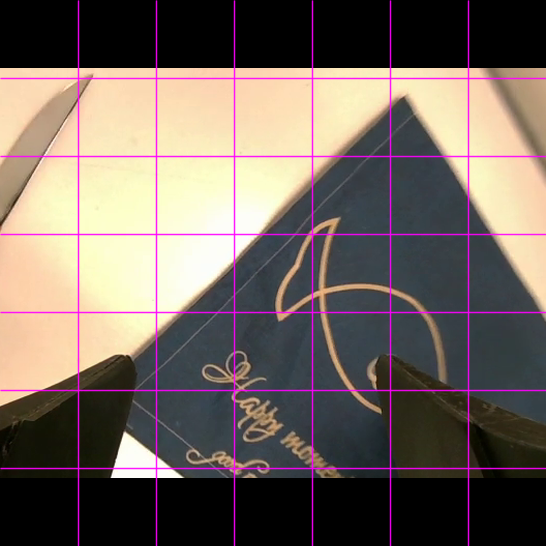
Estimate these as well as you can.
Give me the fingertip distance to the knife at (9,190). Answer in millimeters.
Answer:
229
